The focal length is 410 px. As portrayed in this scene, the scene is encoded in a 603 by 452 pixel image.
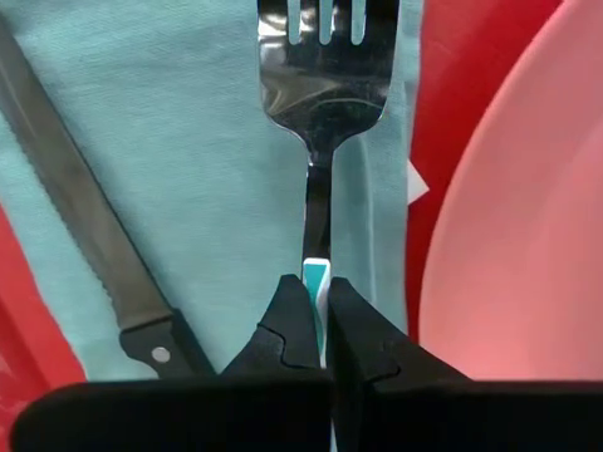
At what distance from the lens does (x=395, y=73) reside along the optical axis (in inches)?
4.65

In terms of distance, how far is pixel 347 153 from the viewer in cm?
12.3

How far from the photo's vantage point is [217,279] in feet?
0.473

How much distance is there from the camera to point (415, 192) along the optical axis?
13.1cm

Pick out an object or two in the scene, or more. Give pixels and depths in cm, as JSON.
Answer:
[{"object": "tines", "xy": [312, 19], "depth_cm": 9.8}, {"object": "fork", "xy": [312, 113], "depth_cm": 10.2}, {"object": "black-handled serrated knife", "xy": [73, 187], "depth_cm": 12.8}, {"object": "folded teal napkin", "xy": [199, 163], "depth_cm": 13.0}]

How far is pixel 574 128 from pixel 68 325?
0.587 feet

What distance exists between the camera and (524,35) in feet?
0.385

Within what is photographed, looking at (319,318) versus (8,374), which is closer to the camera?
(319,318)

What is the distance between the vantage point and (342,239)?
134 mm

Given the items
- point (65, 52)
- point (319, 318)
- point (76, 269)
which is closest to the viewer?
point (319, 318)

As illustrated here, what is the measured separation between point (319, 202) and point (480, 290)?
6.9cm

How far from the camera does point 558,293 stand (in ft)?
0.460

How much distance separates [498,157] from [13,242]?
0.162 metres

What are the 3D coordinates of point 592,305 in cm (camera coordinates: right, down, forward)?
(10.1, 2.8, 14.3)

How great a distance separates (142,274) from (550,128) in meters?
0.137

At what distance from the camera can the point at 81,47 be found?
0.377ft

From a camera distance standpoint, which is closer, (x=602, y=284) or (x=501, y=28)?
(x=501, y=28)

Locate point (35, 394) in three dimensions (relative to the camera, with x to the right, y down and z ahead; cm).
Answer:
(-10.4, 6.6, 15.4)
